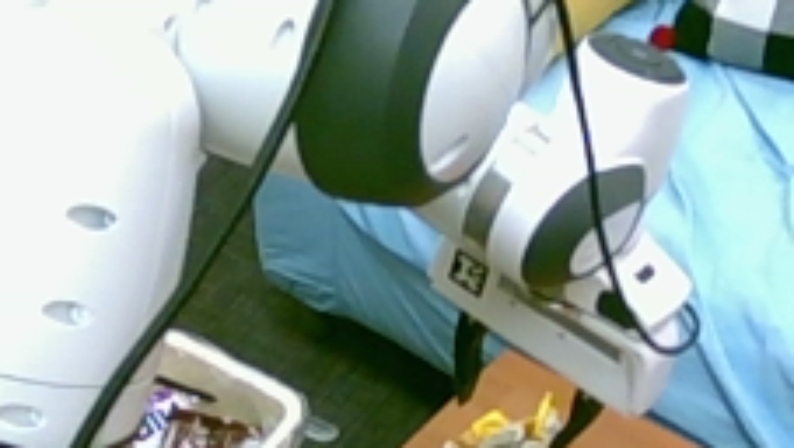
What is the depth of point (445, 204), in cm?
84.1
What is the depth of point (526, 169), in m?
0.811
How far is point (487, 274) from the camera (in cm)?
101.5
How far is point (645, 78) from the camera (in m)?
0.833
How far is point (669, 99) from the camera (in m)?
0.845
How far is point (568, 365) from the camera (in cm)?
100.2
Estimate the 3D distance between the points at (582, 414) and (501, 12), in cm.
60.7
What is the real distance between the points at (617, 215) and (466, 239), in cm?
9.4
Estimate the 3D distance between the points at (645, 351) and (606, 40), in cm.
21.4
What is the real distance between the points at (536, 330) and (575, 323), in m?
0.035
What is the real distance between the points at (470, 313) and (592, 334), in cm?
11.5
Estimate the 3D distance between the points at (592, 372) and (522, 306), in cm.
7.1
